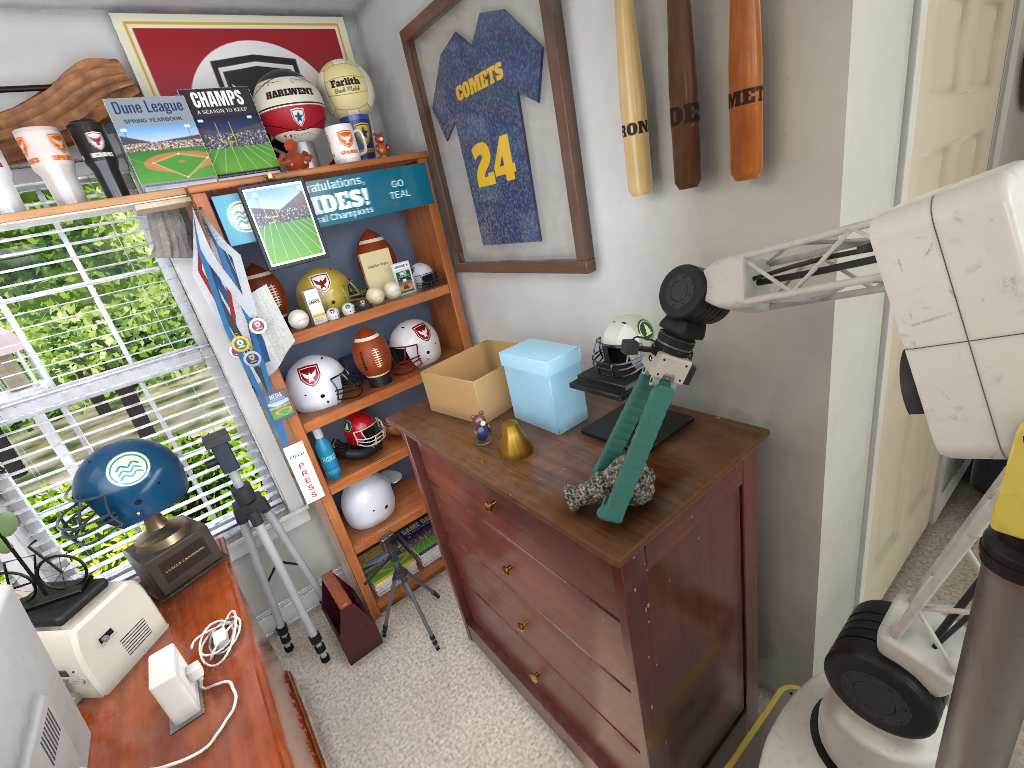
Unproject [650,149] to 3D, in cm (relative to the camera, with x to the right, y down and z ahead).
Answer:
(33.6, -57.0, 114.9)

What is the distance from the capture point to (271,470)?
2.069 meters

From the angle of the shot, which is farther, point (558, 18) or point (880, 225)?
point (558, 18)

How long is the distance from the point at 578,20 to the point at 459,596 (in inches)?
75.26

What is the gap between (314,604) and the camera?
230.8 cm

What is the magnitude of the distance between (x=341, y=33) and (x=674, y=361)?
201.3 cm

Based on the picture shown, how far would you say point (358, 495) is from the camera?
2080 millimetres

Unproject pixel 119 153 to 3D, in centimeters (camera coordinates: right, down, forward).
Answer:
(-131.3, -77.1, 158.3)

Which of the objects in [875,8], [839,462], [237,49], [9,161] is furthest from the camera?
[237,49]

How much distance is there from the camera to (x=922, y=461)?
69.20 inches

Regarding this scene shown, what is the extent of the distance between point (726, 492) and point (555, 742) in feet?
3.603

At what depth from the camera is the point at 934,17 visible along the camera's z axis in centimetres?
100.2

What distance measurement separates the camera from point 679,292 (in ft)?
2.489

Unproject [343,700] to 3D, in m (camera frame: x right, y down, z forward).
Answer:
(-0.652, 1.225, 1.831)

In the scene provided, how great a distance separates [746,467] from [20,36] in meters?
2.383

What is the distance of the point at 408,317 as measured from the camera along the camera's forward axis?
7.546ft

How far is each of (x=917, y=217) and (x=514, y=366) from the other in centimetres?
97.9

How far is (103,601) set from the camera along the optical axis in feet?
3.792

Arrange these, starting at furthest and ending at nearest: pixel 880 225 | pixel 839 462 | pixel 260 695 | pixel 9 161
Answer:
1. pixel 9 161
2. pixel 839 462
3. pixel 260 695
4. pixel 880 225

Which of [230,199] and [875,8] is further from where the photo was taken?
[230,199]

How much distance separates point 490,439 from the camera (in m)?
1.286

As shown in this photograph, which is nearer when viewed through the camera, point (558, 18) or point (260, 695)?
point (260, 695)

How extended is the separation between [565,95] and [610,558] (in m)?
1.141
